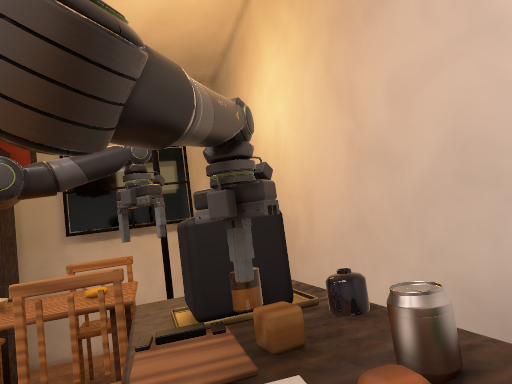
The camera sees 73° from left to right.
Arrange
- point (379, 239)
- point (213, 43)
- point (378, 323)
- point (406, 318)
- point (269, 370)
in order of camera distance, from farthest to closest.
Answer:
point (213, 43)
point (379, 239)
point (378, 323)
point (269, 370)
point (406, 318)

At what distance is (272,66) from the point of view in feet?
7.421

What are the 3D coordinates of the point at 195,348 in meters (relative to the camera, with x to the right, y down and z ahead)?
(-0.094, 0.243, 0.536)

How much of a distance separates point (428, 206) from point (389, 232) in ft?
0.753

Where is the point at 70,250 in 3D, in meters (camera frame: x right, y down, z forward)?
(-1.772, 0.559, 3.303)

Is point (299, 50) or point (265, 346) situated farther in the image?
point (299, 50)

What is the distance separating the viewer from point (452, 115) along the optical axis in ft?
3.338

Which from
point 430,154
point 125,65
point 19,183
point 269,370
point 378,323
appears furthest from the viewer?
point 430,154

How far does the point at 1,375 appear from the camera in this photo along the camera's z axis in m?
2.518

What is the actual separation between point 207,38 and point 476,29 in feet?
8.293

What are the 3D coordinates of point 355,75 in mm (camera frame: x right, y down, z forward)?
(414, -484, 1437)

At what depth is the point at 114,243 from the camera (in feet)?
11.239

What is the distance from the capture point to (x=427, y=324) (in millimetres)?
360

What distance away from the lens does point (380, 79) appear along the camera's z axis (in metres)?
1.296

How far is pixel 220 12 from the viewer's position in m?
2.702

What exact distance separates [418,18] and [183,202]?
2822 mm

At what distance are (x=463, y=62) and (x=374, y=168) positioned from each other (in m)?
0.504

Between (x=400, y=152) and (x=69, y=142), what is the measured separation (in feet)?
3.987

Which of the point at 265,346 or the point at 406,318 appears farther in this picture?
the point at 265,346

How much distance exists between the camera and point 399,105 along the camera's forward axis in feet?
3.990

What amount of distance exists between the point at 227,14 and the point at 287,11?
3.093ft

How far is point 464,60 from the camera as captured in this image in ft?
3.162

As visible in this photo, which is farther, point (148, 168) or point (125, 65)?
point (148, 168)
